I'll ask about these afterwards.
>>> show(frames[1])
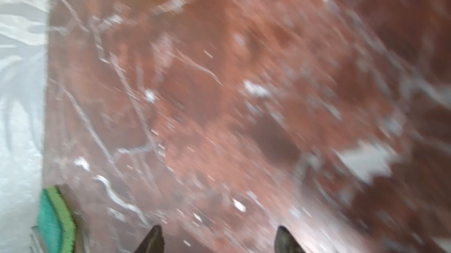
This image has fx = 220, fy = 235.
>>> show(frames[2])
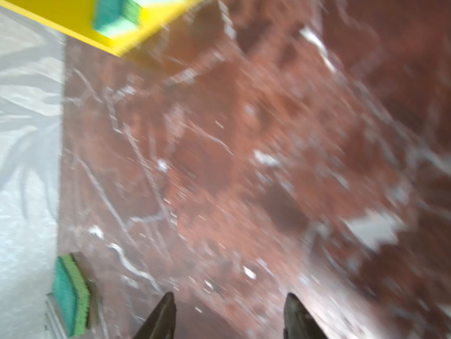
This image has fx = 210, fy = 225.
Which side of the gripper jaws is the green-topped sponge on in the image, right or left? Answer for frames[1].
left

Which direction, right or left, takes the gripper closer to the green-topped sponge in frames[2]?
left

